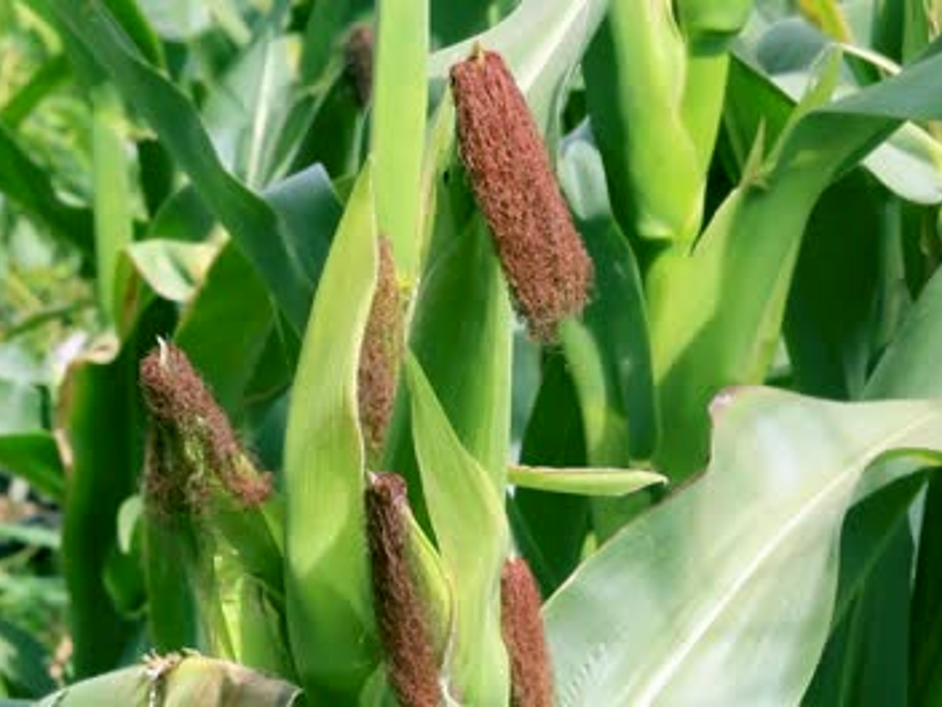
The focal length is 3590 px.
How far is the reddish brown tassel at (520, 194) from me, looking through this camera? Round it. ~1.6m
Guess how far the broad green leaf at (333, 469) is from the lens. Round it. ~1.6m
What's the camera's distance to pixel (694, 574)? Round it. ~1.8m
Judging from the image, how far is pixel (194, 453) from the reddish brown tassel at (520, 194)? Round it. ~0.2m
Need depth of pixel (194, 453) from the camera. Round it. ~1.7m
